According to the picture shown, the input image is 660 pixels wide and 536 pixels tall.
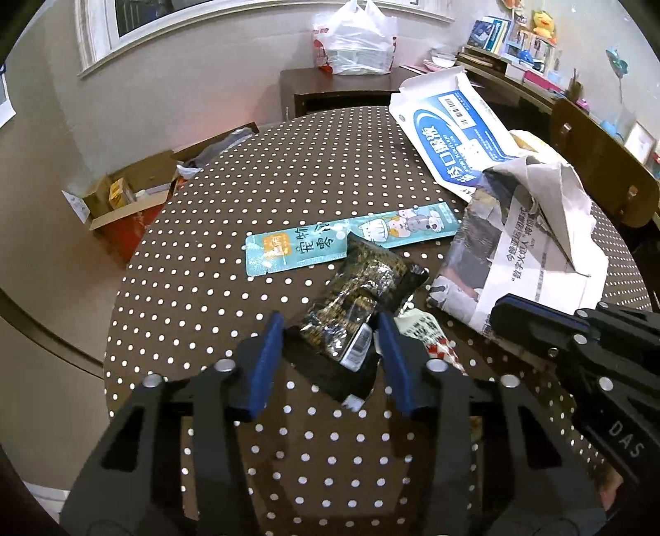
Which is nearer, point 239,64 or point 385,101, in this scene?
point 385,101

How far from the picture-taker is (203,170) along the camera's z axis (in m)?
0.22

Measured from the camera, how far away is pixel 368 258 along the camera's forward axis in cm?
13.8

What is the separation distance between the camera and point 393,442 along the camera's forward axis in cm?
8.9

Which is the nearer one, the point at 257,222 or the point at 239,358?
the point at 239,358

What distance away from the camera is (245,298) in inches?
5.32

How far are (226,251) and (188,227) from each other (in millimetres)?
46

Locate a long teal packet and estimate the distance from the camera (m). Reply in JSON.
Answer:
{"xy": [319, 243], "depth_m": 0.157}

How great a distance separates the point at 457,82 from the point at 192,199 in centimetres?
29.8

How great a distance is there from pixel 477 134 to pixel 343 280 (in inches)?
8.17

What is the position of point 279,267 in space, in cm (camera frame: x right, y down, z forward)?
(-3.1, 0.8, 14.7)

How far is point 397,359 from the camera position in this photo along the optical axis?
0.08 metres

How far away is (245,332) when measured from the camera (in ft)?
0.40

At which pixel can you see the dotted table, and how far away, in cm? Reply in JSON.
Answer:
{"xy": [206, 289], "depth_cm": 13.8}

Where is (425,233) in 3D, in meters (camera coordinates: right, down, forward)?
(0.061, -0.013, 0.158)

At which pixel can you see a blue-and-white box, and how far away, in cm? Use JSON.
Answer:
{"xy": [450, 135], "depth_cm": 20.8}

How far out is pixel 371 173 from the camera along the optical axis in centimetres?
20.8

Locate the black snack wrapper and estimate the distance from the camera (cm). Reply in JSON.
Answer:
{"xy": [363, 296], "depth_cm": 12.3}

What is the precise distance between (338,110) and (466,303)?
0.951 feet

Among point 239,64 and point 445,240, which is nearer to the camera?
point 445,240

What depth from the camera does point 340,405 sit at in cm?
10.1
